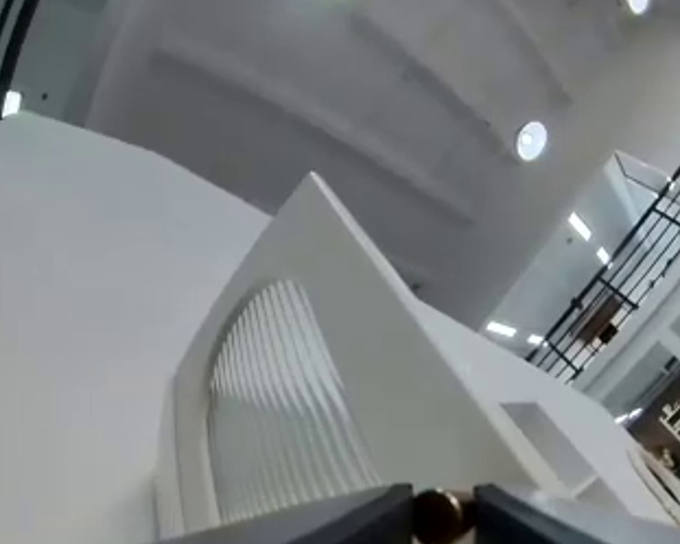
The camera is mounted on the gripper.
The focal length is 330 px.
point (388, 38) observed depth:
417 cm
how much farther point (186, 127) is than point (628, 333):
103 cm
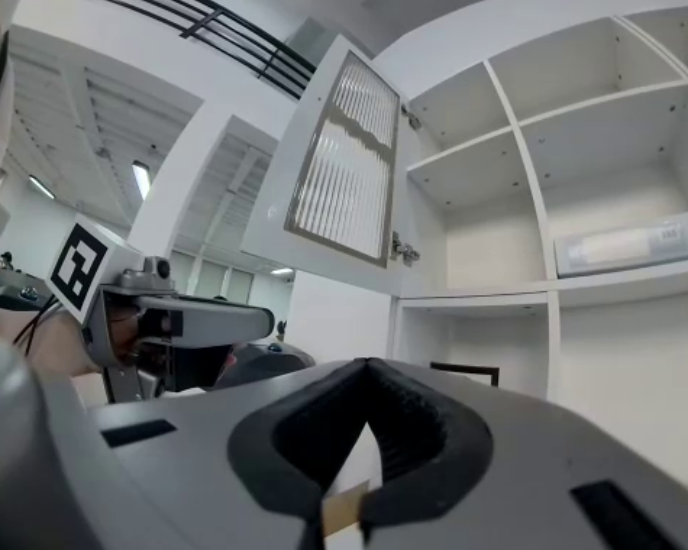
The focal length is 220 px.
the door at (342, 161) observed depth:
37 cm
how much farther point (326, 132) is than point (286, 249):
6 cm
